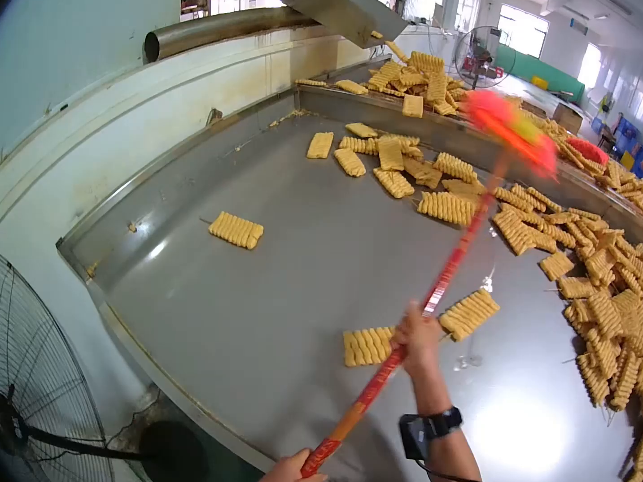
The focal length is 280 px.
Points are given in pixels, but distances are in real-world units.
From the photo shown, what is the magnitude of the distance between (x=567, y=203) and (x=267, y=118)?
1342 millimetres

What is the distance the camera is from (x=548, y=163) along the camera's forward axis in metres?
0.55

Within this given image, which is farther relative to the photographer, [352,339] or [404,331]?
[352,339]

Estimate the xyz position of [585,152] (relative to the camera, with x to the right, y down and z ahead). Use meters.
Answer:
(1.357, -0.472, 0.881)

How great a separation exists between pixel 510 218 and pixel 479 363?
48.2 centimetres

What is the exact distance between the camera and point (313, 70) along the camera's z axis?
121.9 cm

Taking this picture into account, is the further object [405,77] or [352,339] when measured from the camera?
[405,77]

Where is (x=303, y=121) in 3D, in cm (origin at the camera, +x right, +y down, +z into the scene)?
(-9.5, -55.3, 120.6)

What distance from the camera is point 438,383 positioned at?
312 millimetres

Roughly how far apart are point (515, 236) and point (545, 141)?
0.30 m

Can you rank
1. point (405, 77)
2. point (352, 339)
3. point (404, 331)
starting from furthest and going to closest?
1. point (405, 77)
2. point (352, 339)
3. point (404, 331)

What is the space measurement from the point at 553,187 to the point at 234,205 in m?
1.33

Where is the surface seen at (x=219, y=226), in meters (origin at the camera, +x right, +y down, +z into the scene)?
(-0.283, -0.039, 0.728)

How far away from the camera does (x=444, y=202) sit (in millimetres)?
751

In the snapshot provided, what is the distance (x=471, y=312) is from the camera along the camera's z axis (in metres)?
0.53

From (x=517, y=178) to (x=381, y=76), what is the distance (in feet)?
2.42

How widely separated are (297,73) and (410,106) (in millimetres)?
604

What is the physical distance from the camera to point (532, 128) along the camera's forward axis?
58.8cm

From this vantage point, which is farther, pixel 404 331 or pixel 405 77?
pixel 405 77

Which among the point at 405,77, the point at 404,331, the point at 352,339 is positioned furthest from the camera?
the point at 405,77

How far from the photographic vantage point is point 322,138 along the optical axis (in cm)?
101.7

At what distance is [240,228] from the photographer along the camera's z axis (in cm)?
71.7

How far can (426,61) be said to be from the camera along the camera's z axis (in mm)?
958
